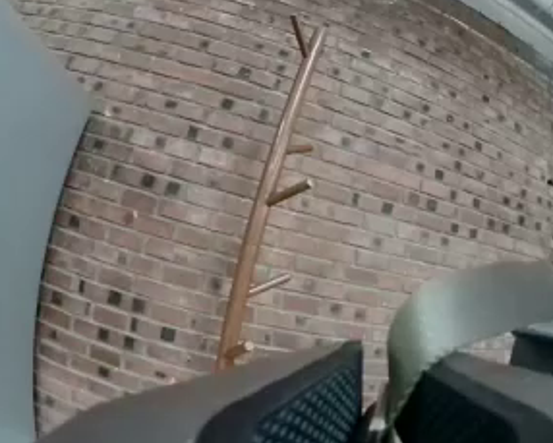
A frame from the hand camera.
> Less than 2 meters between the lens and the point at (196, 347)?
yes
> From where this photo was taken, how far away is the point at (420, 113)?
Along the camera's viewing axis, the point at (420, 113) is 91.5 centimeters out.
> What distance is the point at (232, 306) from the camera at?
The point at (232, 306) has a depth from the camera of 52.9 centimeters.
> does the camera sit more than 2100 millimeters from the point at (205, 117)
no
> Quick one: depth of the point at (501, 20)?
The point at (501, 20) sits 95.4 centimeters from the camera.
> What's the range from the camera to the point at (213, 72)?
The camera is separated from the point at (213, 72) by 90.5 centimeters.
